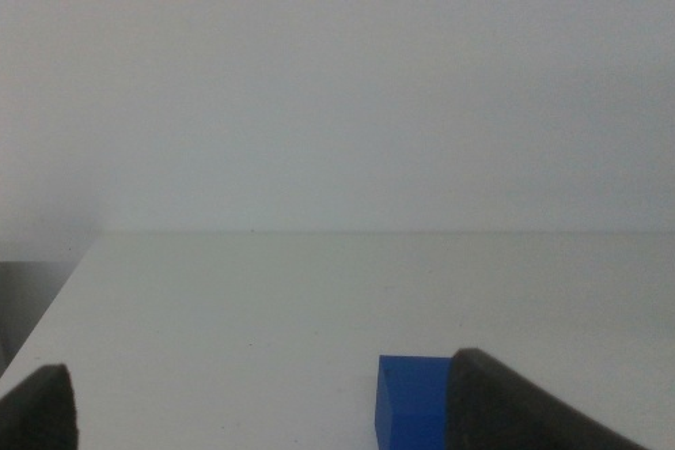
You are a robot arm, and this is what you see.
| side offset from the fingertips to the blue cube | right by 8.7 centimeters |
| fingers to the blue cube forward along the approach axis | 18.3 centimeters |
